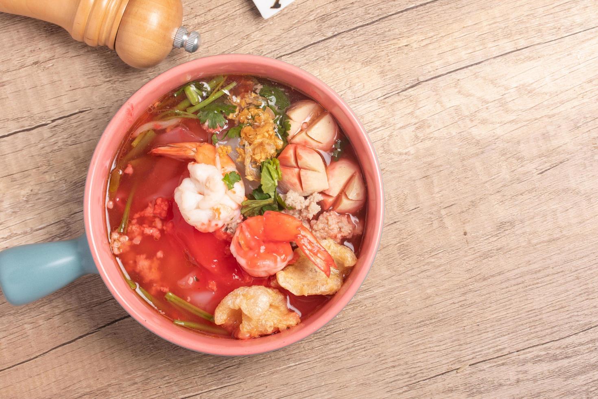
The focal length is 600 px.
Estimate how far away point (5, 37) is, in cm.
35.8
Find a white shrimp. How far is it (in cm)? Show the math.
Pixel: (206, 186)
Opposite edges: (186, 143), (223, 225)
Span in pixels = √((223 − 186)² + (225 − 143)²) = 90 px
True span ≈ 4.8 cm
Distance from the camera = focal length × true span / span in pixels = 600 × 4.8 / 90 = 32.0 cm
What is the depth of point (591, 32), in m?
0.37
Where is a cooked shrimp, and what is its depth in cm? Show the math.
Pixel: (276, 244)
Opposite edges: (232, 240), (324, 248)
Span in pixels = √((324 − 232)² + (248 − 240)²) = 92 px
True span ≈ 4.9 cm
Distance from the camera = focal length × true span / span in pixels = 600 × 4.9 / 92 = 32.0 cm
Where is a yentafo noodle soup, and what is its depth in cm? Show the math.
Pixel: (235, 206)
Opposite edges: (215, 77), (256, 335)
Span in pixels = √((256 − 215)² + (335 − 77)²) = 261 px
True span ≈ 14.7 cm
Distance from the camera = focal length × true span / span in pixels = 600 × 14.7 / 261 = 33.8 cm
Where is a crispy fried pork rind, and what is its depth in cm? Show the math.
Pixel: (254, 312)
Opposite edges: (214, 312), (298, 314)
Span in pixels = √((298 − 214)² + (314 − 312)²) = 84 px
True span ≈ 4.5 cm
Distance from the camera = focal length × true span / span in pixels = 600 × 4.5 / 84 = 32.1 cm
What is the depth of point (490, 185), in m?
0.37
